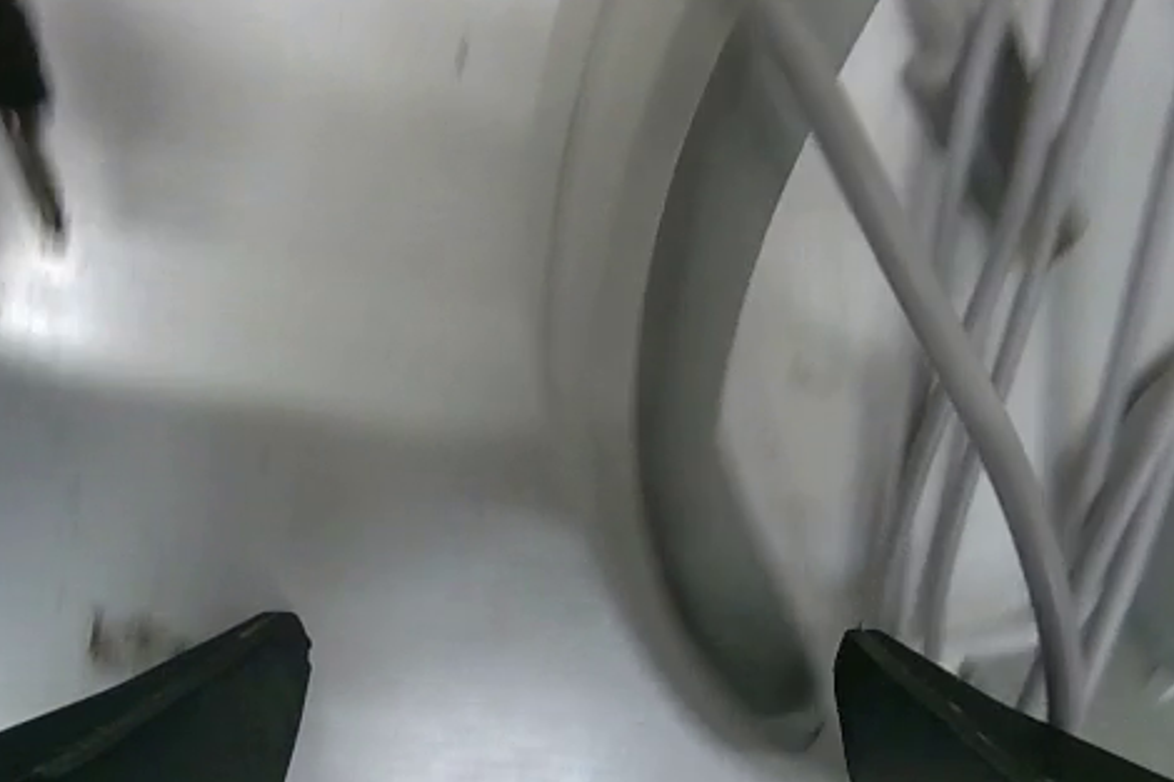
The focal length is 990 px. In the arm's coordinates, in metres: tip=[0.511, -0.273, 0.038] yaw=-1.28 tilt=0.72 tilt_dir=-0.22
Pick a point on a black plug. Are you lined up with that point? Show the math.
Black plug: at (3, 61)
Where the gripper would land if lowered straight down: (528, 604)
Error right in the picture: about -0.062 m
Error up in the picture: about 0.073 m
Picture right, in the arm's axes = (cos(yaw), sin(yaw)) = (cos(-1.28), sin(-1.28)) = (0.287, -0.958)
Picture up, in the arm's axes = (-sin(yaw), cos(yaw)) = (0.958, 0.287)
Move = error right * picture right + error up * picture up = -0.062 * (0.287, -0.958) + 0.073 * (0.958, 0.287) = (0.052, 0.080) m
Goal = tip + move = (0.511, -0.273) + (0.052, 0.080) = (0.563, -0.193) m
Length of the move = sqrt(0.052^2 + 0.080^2) = 0.095 m
Lined up (within 0.02 m)? 0.095 >= 0.02, so no
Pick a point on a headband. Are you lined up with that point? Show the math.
Headband: at (718, 423)
Where the gripper would land if lowered straight down: (528, 604)
Error right in the picture: about 0.035 m
Error up in the picture: about 0.028 m
Picture right, in the arm's axes = (cos(yaw), sin(yaw)) = (cos(-1.28), sin(-1.28)) = (0.287, -0.958)
Picture up, in the arm's axes = (-sin(yaw), cos(yaw)) = (0.958, 0.287)
Move = error right * picture right + error up * picture up = 0.035 * (0.287, -0.958) + 0.028 * (0.958, 0.287) = (0.037, -0.025) m
Goal = tip + move = (0.511, -0.273) + (0.037, -0.025) = (0.548, -0.298) m
Length of the move = sqrt(0.037^2 + (-0.025)^2) = 0.045 m
Lined up (within 0.02 m)? 0.045 >= 0.02, so no
